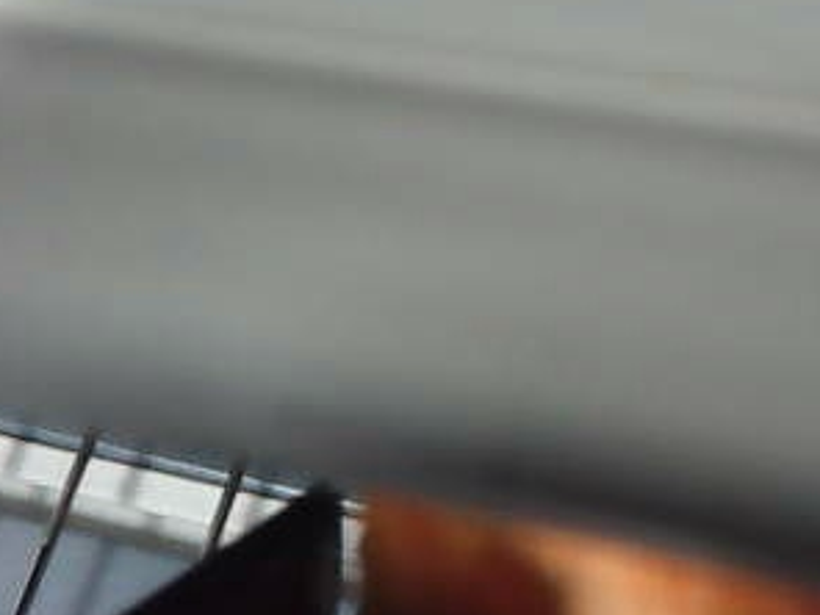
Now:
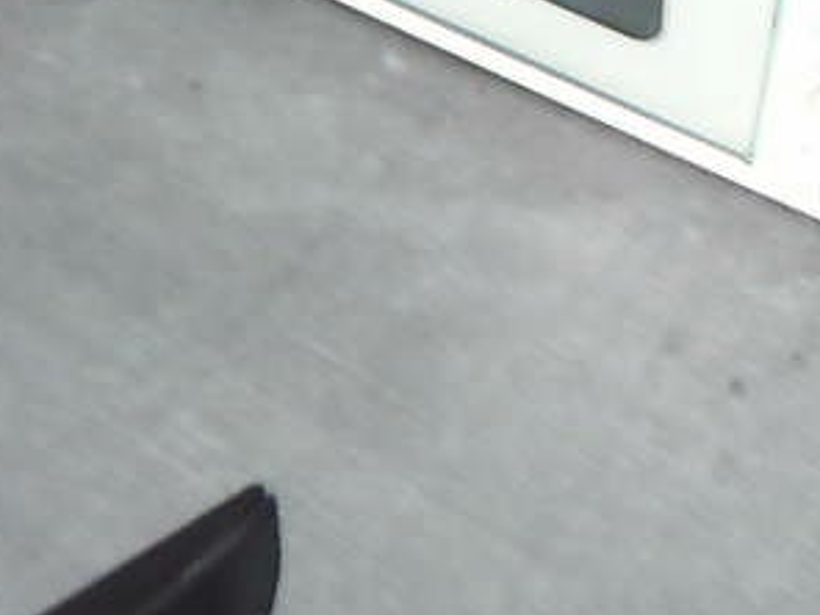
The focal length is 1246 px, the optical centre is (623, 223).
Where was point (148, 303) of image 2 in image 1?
out of view
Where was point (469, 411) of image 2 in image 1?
out of view
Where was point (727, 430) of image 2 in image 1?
out of view
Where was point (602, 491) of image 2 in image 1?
out of view
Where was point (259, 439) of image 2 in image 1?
out of view
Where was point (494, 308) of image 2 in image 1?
out of view
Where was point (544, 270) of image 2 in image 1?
out of view
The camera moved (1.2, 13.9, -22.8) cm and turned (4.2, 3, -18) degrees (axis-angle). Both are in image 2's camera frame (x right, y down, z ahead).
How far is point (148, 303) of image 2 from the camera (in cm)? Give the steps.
In image 1: out of view, so can't triangulate
Estimated depth ≈ 39.8 cm
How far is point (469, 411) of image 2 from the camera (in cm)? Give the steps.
In image 1: out of view, so can't triangulate
Estimated depth ≈ 38.2 cm
